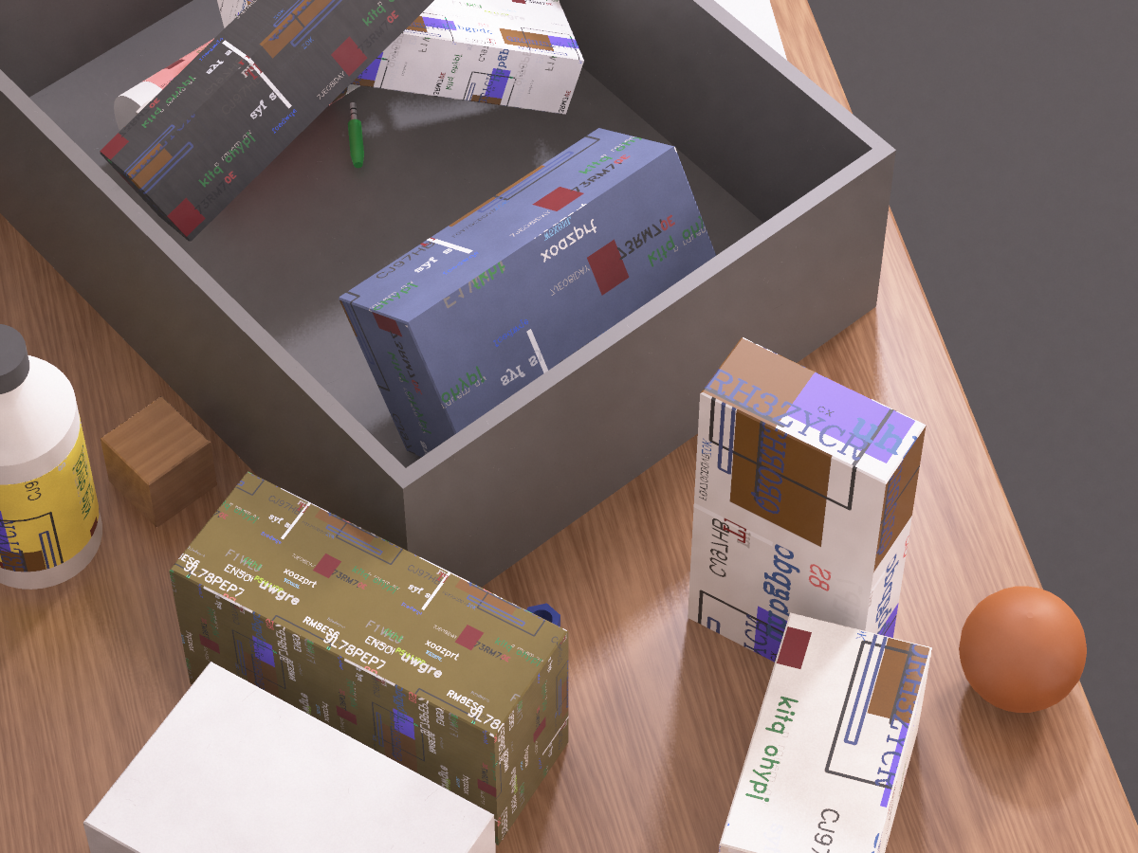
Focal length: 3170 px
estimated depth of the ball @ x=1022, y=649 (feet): 5
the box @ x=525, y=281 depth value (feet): 5
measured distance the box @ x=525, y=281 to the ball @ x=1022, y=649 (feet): 1
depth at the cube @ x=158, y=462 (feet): 5
